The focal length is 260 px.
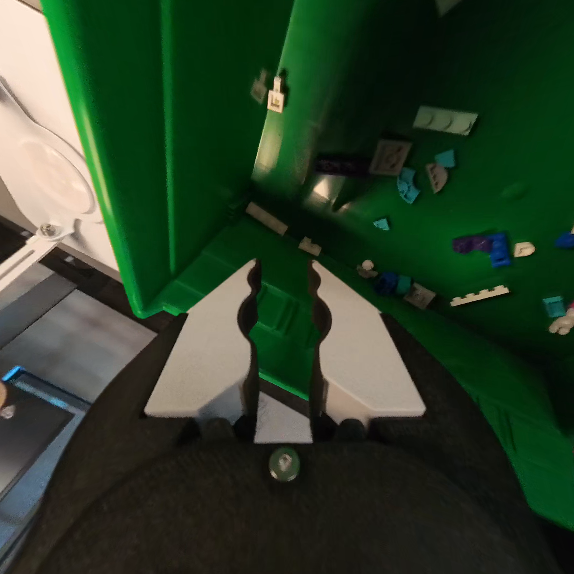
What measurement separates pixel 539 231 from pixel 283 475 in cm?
17.3

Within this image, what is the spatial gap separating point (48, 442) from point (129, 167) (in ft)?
3.688

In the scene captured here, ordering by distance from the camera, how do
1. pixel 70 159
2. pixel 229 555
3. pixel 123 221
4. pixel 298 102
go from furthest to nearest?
pixel 70 159
pixel 298 102
pixel 123 221
pixel 229 555

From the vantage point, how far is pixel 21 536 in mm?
1587

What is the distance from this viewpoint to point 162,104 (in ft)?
0.258

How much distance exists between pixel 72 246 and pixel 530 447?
0.463m

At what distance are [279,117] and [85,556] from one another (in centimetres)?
16.9

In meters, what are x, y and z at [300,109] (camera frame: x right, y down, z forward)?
(0.007, -0.092, 0.134)

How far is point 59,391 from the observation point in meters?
1.959

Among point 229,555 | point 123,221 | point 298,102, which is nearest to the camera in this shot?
point 229,555

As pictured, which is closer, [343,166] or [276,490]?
[276,490]

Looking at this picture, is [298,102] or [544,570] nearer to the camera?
[544,570]

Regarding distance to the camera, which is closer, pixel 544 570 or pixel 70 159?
pixel 544 570

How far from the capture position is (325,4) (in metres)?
0.105

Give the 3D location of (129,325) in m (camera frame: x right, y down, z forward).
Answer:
(-1.455, 0.353, 2.381)

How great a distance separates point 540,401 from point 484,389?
5.3cm

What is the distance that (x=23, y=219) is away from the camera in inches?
12.11

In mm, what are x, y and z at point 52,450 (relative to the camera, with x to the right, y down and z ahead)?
(-1677, 1167, 1828)

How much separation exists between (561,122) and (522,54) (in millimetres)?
33

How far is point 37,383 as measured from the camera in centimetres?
191.9

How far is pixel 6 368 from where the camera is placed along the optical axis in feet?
6.165

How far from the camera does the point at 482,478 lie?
5.1 centimetres

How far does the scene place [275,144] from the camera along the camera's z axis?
15.0 centimetres
